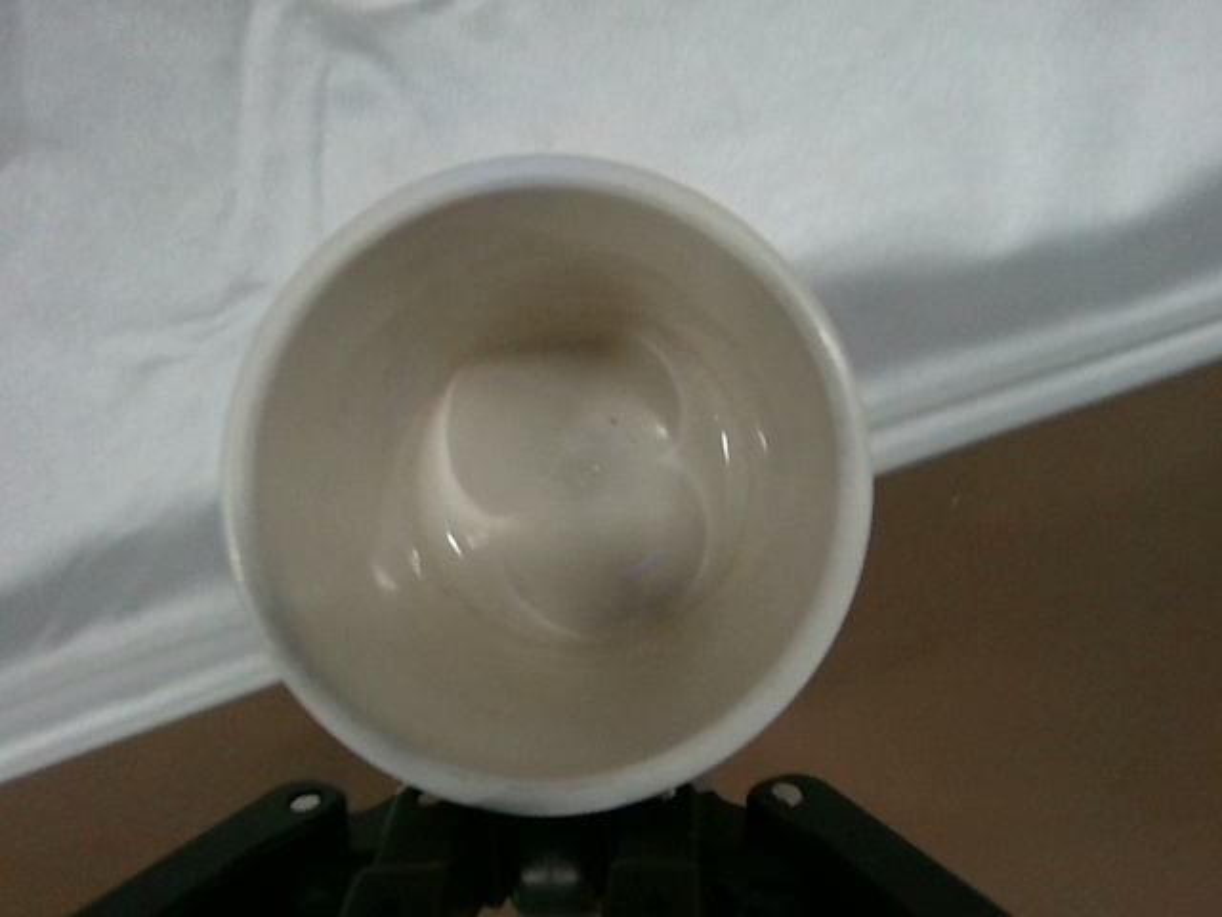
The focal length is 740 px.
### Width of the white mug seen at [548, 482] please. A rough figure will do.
About 3 in across.

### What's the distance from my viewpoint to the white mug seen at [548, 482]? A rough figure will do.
6 in.

